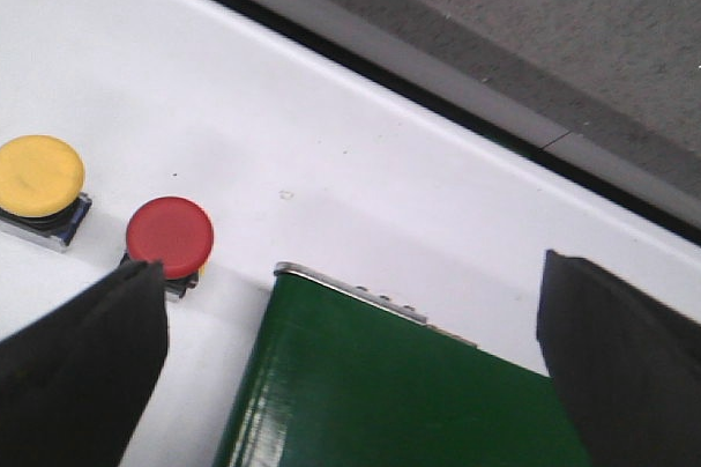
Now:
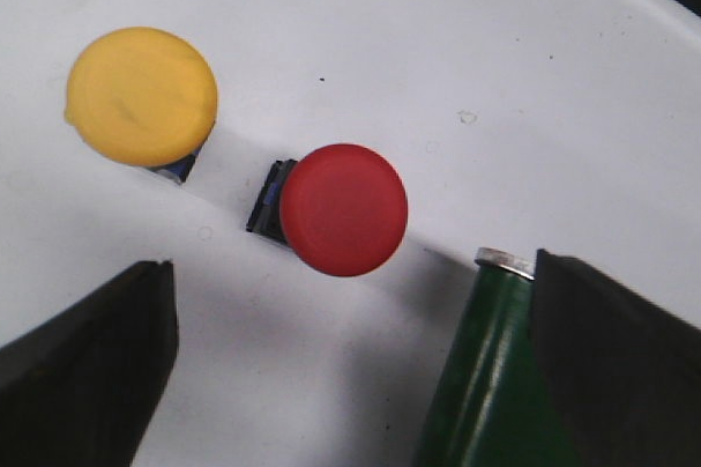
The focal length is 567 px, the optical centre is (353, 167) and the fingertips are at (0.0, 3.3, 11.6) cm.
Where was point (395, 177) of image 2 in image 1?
[204, 215]
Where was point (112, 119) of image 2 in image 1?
[15, 187]
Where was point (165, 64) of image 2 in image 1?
[49, 154]
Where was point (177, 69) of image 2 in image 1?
[57, 157]
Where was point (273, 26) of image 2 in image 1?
[138, 141]
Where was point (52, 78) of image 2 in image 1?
out of view
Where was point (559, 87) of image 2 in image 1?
[353, 171]
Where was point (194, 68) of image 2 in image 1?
[68, 156]
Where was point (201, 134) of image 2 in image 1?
[73, 194]
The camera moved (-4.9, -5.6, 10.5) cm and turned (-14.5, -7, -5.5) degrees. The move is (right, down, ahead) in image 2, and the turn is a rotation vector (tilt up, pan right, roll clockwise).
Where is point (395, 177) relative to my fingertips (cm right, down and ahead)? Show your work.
Match in image 1: (204, 215)
Lens distortion: small
Corrected for the turn = (204, 215) rotated by (14.5, 7, 5.5) degrees = (278, 60)
Disparity in x = 278 - 395 = -117 px
Pixels from centre = 278 - 353 = -75 px
Depth = (focal length * move right - pixels from centre * move ahead) / disparity = (567 * (-4.9) - (-75) * 10.5) / (-117) = (-2778.3 - (-787.5)) / (-117) = -1990.8 / (-117) = 17.0 cm
Right of the camera = (x - centre x) * depth / focal length = (395 - 353) * 17.0 / 567 = 1.3 cm
Down from the camera = (y - centre y) * depth / focal length = (177 - 167) * 17.0 / 567 = 0.3 cm
Offset = (right, down, depth) - fingertips = (1.3, 0.3, 17.0) - (0.0, 3.3, 11.6) = (1.3, -3.0, 5.4) cm
Between the fingers? no
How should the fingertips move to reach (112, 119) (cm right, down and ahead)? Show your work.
Match in image 1: (15, 187)
Lens distortion: small
Corrected for the turn = (15, 187) rotated by (14.5, 7, 5.5) degrees = (101, 16)
Disparity in y = 16 - 119 = -103 px
Pixels from centre = 16 - 167 = -151 px
Depth = (focal length * move down - pixels from centre * move ahead) / disparity = (567 * (-5.6) - (-151) * 10.5) / (-103) = (-3175.2 - (-1585.5)) / (-103) = -1589.7 / (-103) = 15.4 cm
Right of the camera = (x - centre x) * depth / focal length = (112 - 353) * 15.4 / 567 = -6.5 cm
Down from the camera = (y - centre y) * depth / focal length = (119 - 167) * 15.4 / 567 = -1.3 cm
Offset = (right, down, depth) - fingertips = (-6.5, -1.3, 15.4) - (0.0, 3.3, 11.6) = (-6.5, -4.6, 3.8) cm
Between the fingers? no
